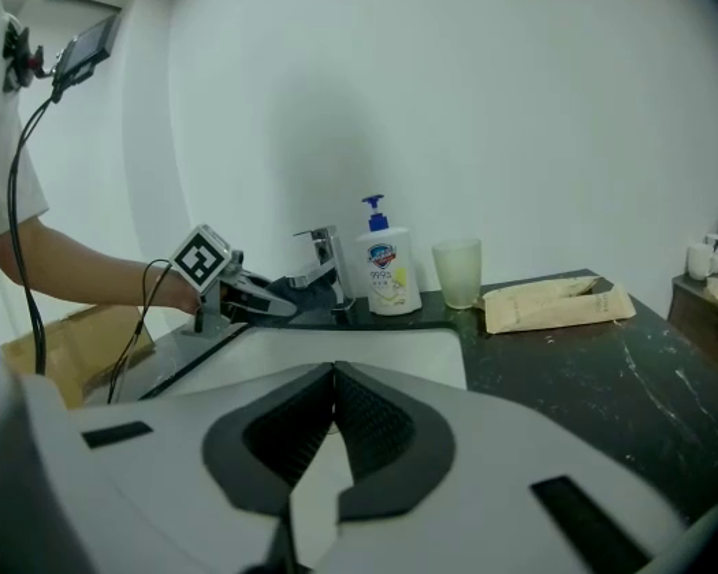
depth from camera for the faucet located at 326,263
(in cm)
36.5
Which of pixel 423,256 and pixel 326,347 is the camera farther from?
pixel 423,256
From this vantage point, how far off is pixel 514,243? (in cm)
36.4
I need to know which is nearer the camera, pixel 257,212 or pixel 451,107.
pixel 451,107
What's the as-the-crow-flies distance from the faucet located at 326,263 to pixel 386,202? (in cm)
17.9
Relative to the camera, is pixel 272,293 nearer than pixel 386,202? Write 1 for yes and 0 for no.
1
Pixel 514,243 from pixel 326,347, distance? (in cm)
41.2
